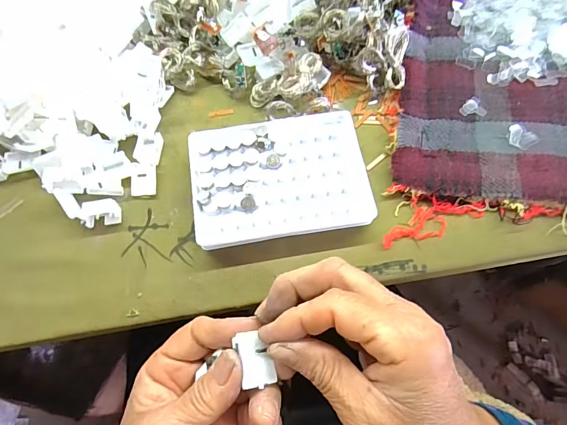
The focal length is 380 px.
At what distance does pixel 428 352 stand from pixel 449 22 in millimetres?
308

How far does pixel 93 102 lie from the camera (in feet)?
1.02

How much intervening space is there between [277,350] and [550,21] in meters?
0.36

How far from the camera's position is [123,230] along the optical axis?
296 mm

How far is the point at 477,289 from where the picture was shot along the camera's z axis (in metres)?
1.02

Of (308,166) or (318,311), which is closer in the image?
(318,311)

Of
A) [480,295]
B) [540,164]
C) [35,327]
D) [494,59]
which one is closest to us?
[35,327]

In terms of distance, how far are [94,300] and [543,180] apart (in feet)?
1.12

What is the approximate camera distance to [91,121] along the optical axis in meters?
0.31

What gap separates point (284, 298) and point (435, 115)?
0.21 meters

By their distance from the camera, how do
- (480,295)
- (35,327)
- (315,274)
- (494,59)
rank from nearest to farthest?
(315,274) < (35,327) < (494,59) < (480,295)

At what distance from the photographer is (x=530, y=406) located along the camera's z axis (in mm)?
922

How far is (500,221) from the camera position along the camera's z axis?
28.8 centimetres

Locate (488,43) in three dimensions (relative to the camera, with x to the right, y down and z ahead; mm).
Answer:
(178, -146, 332)

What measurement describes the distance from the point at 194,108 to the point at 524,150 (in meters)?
0.27

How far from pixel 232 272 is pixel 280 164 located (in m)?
0.09

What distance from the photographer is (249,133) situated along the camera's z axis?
0.30 meters

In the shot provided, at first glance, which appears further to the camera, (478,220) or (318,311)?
(478,220)

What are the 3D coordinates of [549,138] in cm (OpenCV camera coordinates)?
(20.9, -5.8, 30.1)

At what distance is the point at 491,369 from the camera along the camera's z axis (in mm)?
955

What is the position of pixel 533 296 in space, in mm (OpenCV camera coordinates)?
(649, 219, 997)

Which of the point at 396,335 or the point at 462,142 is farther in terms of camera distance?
the point at 462,142

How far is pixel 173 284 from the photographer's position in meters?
0.28
